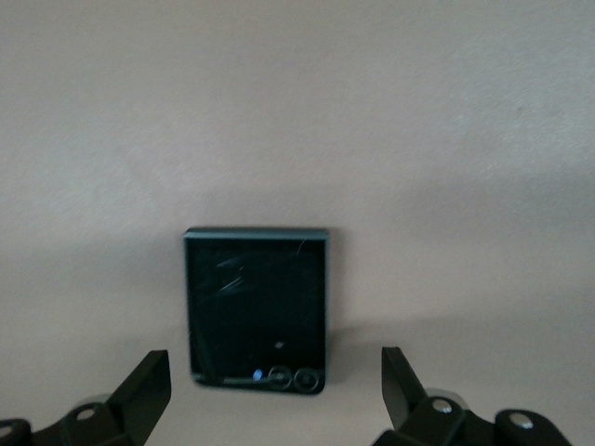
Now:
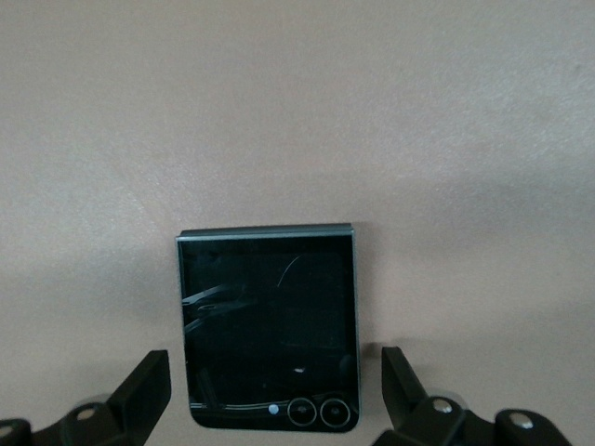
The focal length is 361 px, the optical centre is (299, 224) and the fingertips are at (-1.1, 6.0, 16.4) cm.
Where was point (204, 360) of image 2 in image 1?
[203, 334]
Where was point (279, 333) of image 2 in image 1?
[264, 315]
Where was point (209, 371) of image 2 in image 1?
[207, 343]
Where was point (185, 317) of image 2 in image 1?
[189, 299]
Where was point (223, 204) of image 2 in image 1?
[223, 206]
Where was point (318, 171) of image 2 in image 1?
[302, 183]
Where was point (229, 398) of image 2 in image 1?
[222, 365]
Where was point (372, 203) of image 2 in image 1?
[345, 212]
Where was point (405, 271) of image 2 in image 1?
[371, 269]
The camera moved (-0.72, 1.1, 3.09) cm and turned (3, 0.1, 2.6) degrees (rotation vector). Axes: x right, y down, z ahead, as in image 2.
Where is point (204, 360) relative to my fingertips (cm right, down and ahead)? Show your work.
Same point in image 1: (203, 334)
Lens distortion: small
With the camera's turn undone = (203, 334) rotated by (-3, -0.1, -2.6) degrees = (206, 359)
Parallax in x = 206 - 204 = 2 px, too small to triangulate
Depth by eye ≈ 14.5 cm
Right of the camera = (x - centre x) · depth / focal length = (204 - 299) · 14.5 / 361 = -3.8 cm
Down from the camera = (y - centre y) · depth / focal length = (360 - 224) · 14.5 / 361 = 5.5 cm
From the fingertips = (right, down, depth) - fingertips = (-3.8, 5.5, 14.5) - (-1.1, 6.0, 16.4) = (-2.7, -0.5, -1.9) cm
Between the fingers? maybe
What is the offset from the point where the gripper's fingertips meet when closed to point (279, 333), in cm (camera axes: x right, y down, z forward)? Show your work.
Same point in image 1: (264, 315)
Lens distortion: small, but the shift is too small to rely on once the turn is undone
Depth by eye ≈ 14.1 cm
Right of the camera = (x - centre x) · depth / focal length = (279 - 299) · 14.1 / 361 = -0.8 cm
Down from the camera = (y - centre y) · depth / focal length = (333 - 224) · 14.1 / 361 = 4.3 cm
From the fingertips = (right, down, depth) - fingertips = (-0.8, 4.3, 14.1) - (-1.1, 6.0, 16.4) = (0.3, -1.7, -2.3) cm
Between the fingers? no
